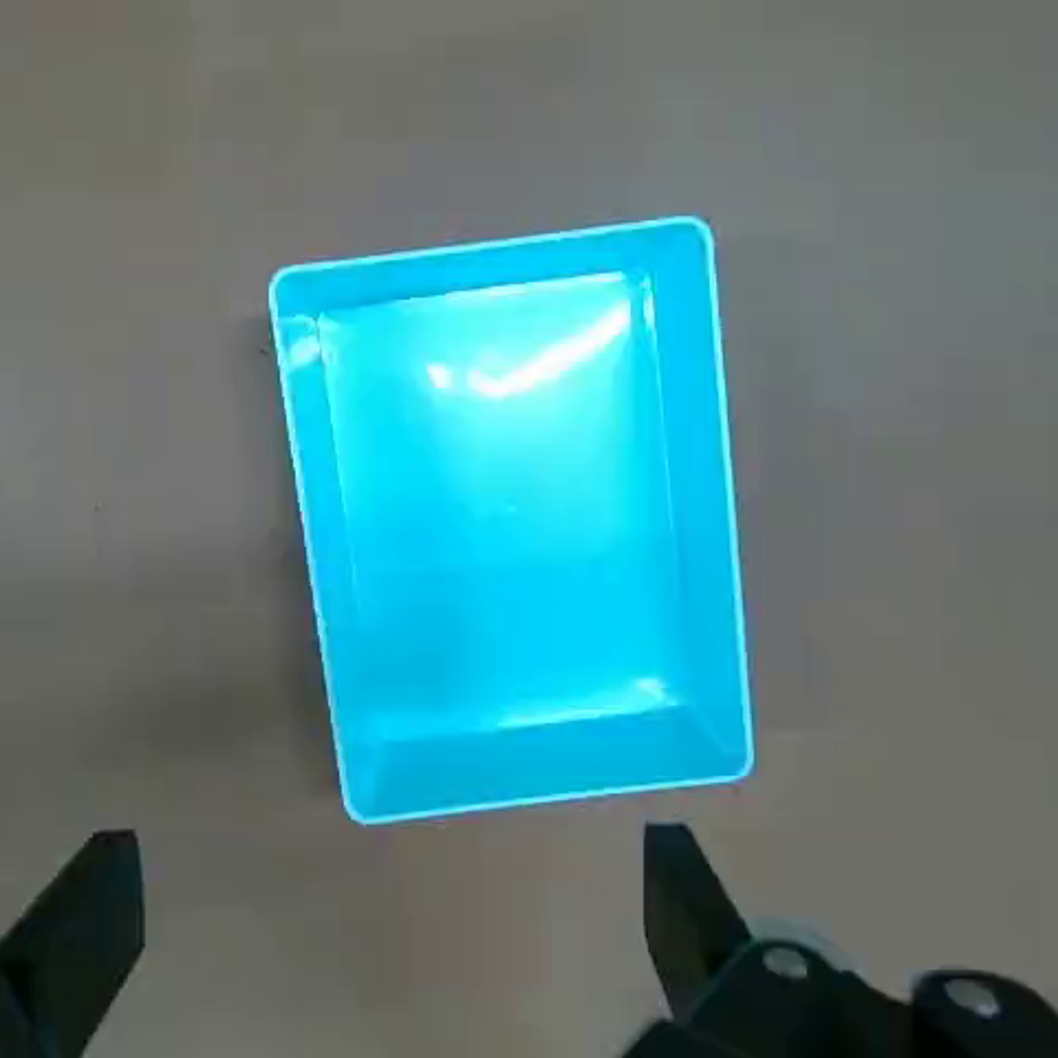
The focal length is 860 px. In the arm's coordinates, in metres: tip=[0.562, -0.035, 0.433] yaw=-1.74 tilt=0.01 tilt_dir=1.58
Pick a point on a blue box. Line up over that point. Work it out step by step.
Blue box: pixel (505, 406)
Where the gripper would land: (445, 539)
Error right in the image ~ 0.041 m
Error up in the image ~ 0.088 m
Image right, in the arm's axes = (cos(yaw), sin(yaw)) = (cos(-1.74), sin(-1.74)) = (-0.168, -0.986)
Image up, in the arm's axes = (-sin(yaw), cos(yaw)) = (0.986, -0.168)
Move = error right * image right + error up * image up = 0.041 * (-0.168, -0.986) + 0.088 * (0.986, -0.168) = (0.080, -0.055) m
New position = tip + move = (0.562, -0.035) + (0.080, -0.055) = (0.642, -0.090) m
Distance to move = sqrt(0.080**2 + (-0.055)**2) = 0.097 m
Lined up to begin with (within 0.02 m)? 0.097 >= 0.02, so no
